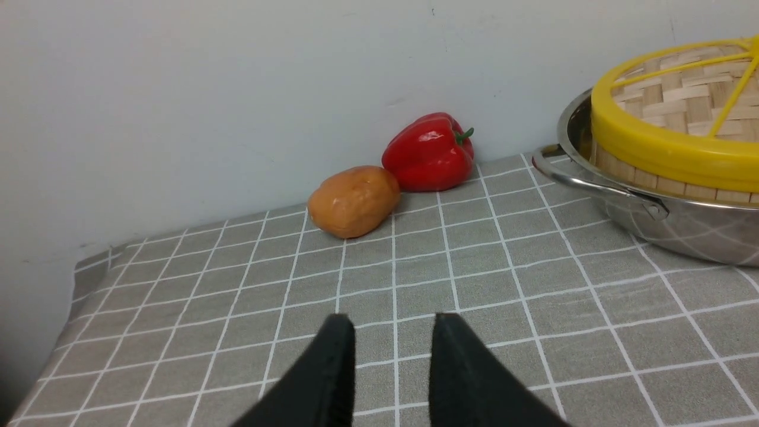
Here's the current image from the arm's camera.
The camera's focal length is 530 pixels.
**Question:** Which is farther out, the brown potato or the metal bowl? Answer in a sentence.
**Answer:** The brown potato is more distant.

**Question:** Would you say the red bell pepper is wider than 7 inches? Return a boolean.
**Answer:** false

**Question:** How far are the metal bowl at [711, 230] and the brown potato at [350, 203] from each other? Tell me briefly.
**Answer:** Close to 10.9 inches.

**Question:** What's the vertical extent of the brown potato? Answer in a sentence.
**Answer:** Its top is 2.2 inches up.

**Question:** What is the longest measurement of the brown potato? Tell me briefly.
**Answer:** Around 3.5 inches, longest side.

